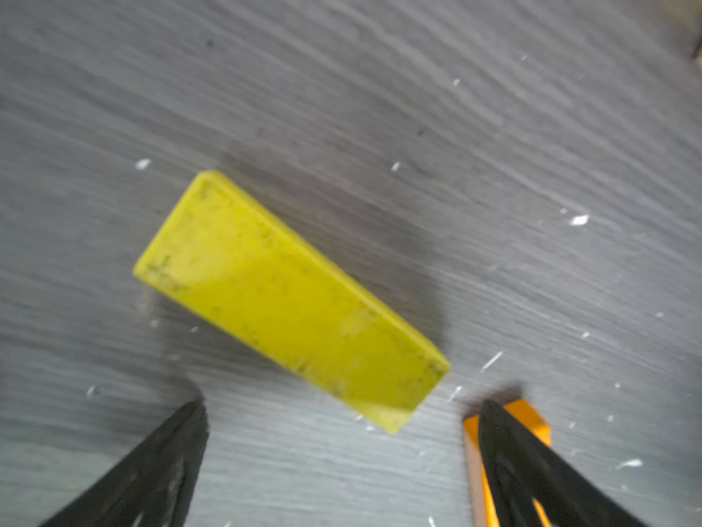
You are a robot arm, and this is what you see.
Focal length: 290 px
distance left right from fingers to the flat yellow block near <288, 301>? 0.012 metres to the left
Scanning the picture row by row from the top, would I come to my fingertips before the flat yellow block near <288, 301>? no
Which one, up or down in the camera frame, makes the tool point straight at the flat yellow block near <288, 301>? up
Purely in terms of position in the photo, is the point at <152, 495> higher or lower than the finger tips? lower
